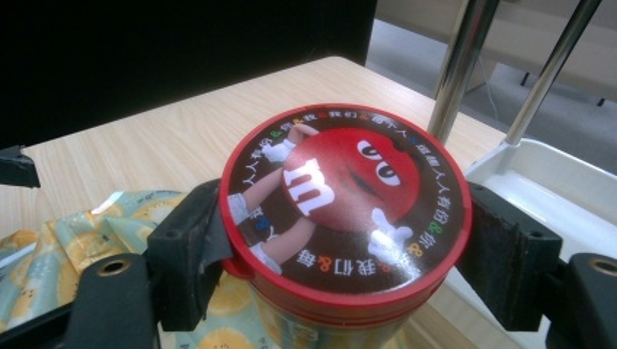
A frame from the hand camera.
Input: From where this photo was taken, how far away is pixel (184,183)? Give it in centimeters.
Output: 35.1 cm or so.
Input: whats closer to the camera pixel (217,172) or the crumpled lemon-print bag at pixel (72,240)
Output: The closer one is the crumpled lemon-print bag at pixel (72,240).
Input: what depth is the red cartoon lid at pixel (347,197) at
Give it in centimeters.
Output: About 7.8 cm from the camera.
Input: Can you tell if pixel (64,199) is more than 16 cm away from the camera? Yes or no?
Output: yes
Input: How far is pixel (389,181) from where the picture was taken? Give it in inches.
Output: I'd estimate 3.2 in.
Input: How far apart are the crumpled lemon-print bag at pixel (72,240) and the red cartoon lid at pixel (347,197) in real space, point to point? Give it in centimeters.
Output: Best guess: 19.8 cm.
